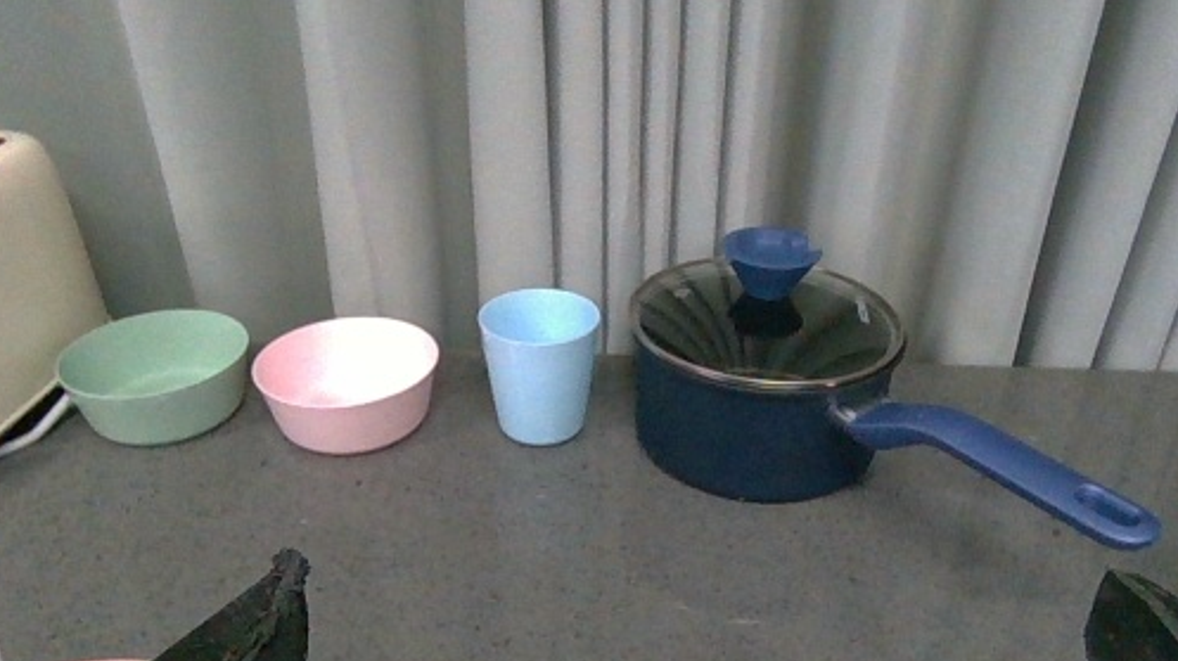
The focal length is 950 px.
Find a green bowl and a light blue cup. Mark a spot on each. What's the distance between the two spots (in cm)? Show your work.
Green bowl: pixel (193, 356), depth ~ 66.9 cm
Light blue cup: pixel (541, 349), depth ~ 56.4 cm
Gap in the image plane ~ 25.6 cm
Depth gap = 66.9 - 56.4 = 10.5 cm
Distance = sqrt(gap in the image plane**2 + depth gap**2) = sqrt(25.6**2 + 10.5**2) = 27.7 cm
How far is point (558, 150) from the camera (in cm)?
63.2
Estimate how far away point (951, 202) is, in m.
0.679
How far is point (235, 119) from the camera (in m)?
0.646
